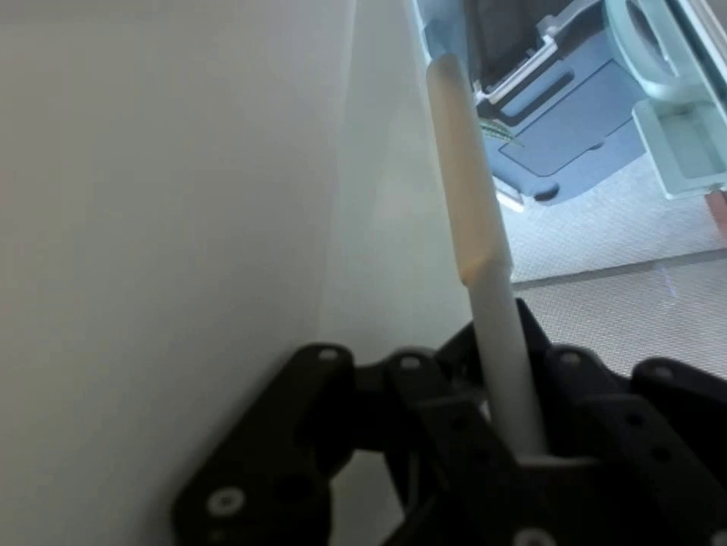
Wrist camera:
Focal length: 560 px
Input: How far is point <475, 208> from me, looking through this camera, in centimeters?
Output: 15.3
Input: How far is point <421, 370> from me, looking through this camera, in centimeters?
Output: 12.0
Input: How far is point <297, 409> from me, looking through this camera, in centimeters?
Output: 10.6
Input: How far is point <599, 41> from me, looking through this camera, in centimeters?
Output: 112.0
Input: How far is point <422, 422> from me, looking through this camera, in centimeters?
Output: 9.9
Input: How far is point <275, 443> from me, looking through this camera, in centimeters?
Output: 9.8
